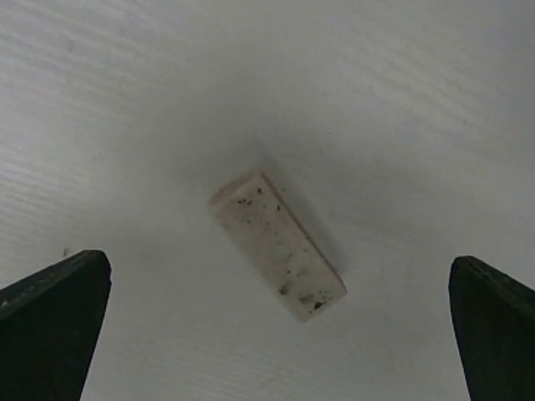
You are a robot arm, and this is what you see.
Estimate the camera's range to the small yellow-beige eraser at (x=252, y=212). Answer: The small yellow-beige eraser at (x=252, y=212) has a depth from the camera of 0.18 m.
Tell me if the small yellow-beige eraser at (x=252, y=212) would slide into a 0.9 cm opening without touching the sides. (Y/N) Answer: N.
